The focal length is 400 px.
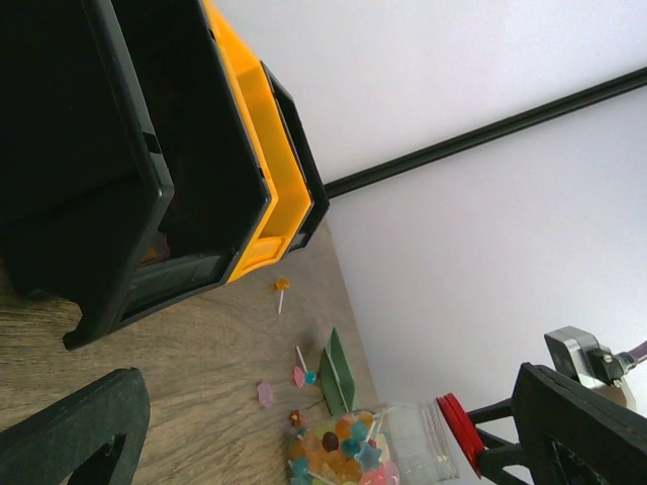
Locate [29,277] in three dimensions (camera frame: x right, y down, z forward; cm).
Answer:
(-10.8, 1.1, 14.2)

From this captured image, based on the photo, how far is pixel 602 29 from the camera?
674mm

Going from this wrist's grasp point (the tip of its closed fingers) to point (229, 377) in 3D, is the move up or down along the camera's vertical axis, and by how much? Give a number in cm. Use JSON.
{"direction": "down", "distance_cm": 5.9}

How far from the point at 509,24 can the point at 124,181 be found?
662 mm

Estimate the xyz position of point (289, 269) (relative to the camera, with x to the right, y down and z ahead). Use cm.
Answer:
(-4.8, 3.0, 50.6)

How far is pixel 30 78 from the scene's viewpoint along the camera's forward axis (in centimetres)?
13.0

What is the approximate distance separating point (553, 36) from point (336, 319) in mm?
596

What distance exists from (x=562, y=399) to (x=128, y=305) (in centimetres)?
14.1

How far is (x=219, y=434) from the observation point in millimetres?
247

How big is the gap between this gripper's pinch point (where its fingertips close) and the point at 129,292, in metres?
0.088

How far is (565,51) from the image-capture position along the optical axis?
70.2cm

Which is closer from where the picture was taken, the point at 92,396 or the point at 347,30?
the point at 92,396

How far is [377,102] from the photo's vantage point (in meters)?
0.698

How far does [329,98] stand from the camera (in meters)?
0.649

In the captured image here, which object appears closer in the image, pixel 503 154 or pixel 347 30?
pixel 347 30

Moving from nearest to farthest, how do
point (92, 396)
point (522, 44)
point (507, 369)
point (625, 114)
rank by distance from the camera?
point (92, 396)
point (522, 44)
point (507, 369)
point (625, 114)

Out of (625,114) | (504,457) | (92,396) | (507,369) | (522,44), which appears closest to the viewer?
(92,396)

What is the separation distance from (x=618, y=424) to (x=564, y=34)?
790 mm

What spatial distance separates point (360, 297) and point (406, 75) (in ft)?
1.527

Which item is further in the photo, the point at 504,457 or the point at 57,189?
the point at 504,457

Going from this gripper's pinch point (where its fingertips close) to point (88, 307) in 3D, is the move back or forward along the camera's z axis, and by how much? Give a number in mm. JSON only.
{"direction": "forward", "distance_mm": 40}

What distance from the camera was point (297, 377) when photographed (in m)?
0.404

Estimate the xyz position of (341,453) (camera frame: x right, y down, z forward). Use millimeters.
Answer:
(11, 164, 312)

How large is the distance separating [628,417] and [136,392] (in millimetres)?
98

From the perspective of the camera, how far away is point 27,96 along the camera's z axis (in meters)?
0.131

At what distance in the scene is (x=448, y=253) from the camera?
86.5cm

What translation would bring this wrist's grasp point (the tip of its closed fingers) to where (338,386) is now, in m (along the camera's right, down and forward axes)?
(0.012, 0.128, 0.364)
